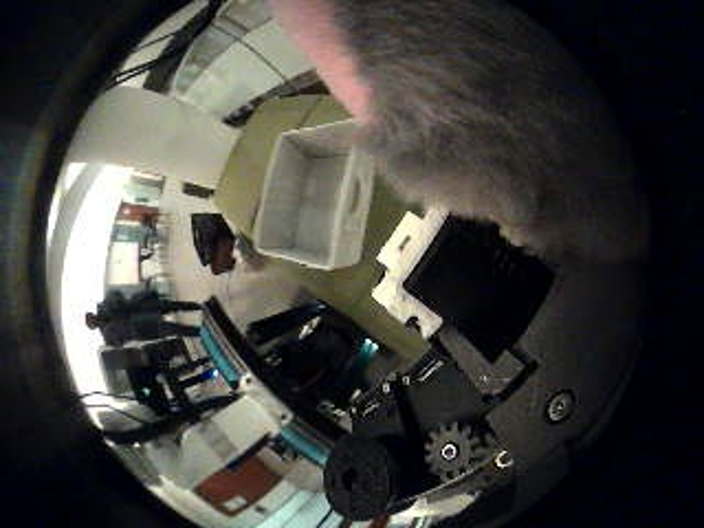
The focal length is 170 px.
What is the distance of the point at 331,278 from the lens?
520mm

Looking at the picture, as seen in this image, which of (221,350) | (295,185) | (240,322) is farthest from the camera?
(240,322)

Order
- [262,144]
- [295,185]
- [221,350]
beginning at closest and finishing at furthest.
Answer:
[221,350] < [295,185] < [262,144]

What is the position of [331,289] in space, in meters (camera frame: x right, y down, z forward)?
(-0.055, 0.095, 0.521)

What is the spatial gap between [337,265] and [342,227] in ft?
0.266

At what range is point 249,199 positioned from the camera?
69.4cm

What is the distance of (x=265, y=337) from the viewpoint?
355 millimetres

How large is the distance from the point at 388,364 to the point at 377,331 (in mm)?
219

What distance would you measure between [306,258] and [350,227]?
126 millimetres

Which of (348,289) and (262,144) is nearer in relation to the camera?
(348,289)

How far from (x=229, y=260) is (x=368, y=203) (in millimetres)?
1254

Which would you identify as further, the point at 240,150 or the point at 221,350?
the point at 240,150

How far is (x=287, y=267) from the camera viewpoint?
595 mm

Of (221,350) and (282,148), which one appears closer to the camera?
(221,350)

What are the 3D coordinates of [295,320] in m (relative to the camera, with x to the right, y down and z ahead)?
(-0.157, 0.182, 0.466)

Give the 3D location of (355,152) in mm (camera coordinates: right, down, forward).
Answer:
(14, -223, 308)

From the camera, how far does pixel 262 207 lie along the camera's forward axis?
0.401 metres

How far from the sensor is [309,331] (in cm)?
66.1

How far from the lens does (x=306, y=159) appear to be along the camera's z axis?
0.496 meters

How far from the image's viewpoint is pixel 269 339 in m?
0.372

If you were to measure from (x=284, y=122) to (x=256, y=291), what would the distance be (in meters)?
1.275

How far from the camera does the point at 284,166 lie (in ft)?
1.393

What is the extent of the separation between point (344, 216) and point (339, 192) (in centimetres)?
18.6
